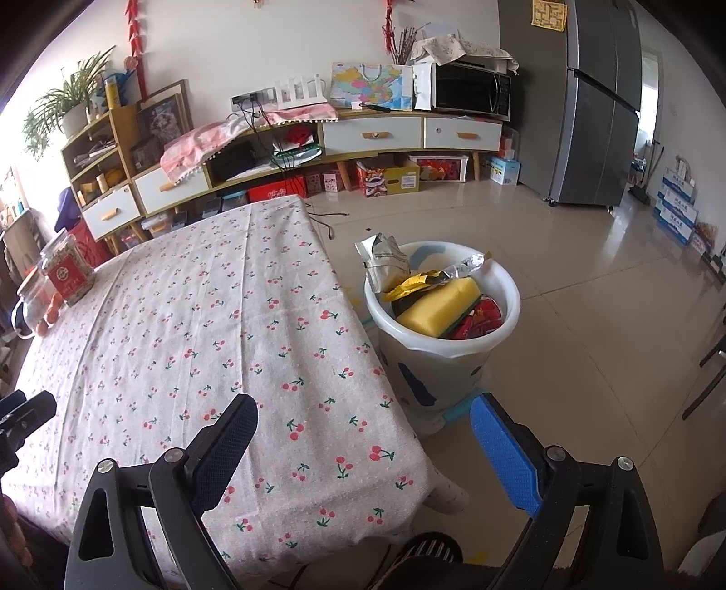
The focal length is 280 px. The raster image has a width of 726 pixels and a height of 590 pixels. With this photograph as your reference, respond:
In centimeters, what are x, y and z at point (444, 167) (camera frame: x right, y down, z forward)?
(43.4, -82.3, 131.2)

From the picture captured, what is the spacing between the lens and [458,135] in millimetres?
1141

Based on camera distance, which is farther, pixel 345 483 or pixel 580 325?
pixel 580 325

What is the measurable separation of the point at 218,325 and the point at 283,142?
3.889 feet

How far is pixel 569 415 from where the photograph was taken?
0.49m

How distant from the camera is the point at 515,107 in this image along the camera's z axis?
43.02 inches

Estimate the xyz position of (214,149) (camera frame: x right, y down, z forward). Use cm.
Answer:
(-64.5, -72.7, 91.0)

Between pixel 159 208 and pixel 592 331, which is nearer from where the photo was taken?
pixel 592 331

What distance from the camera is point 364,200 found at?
3.987 ft

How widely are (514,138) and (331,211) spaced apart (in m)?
1.18

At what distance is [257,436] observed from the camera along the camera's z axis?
0.20 meters

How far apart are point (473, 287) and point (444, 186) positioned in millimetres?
1261

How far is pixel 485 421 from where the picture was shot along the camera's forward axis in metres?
0.09

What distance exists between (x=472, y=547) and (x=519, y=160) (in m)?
1.82

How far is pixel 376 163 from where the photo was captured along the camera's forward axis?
48.35 inches

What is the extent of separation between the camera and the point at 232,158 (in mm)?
1052

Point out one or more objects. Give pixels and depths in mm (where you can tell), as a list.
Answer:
- fridge (595, 114)
- silver foil bag (384, 263): 325 mm
- yellow sponge (443, 304): 289 mm
- white trash bin (443, 354): 265 mm
- tablecloth (204, 327): 284 mm

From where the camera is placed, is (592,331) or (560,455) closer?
(560,455)
